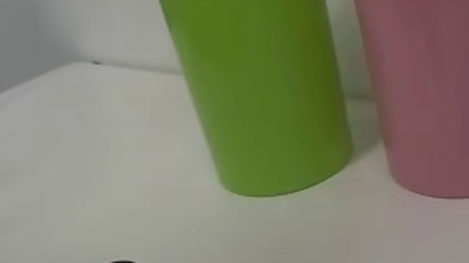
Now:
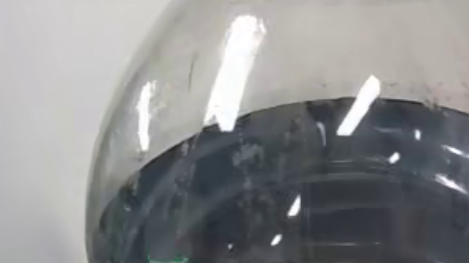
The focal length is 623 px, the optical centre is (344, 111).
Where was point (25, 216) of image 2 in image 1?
out of view
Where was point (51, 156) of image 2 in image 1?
out of view
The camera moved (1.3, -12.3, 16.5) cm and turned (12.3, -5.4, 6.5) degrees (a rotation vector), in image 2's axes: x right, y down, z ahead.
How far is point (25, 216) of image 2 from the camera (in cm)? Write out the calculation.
Match in image 1: out of view, so can't triangulate
Depth by eye ≈ 110.7 cm
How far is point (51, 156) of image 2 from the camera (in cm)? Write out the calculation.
Match in image 1: out of view, so can't triangulate
Depth by eye ≈ 94.1 cm
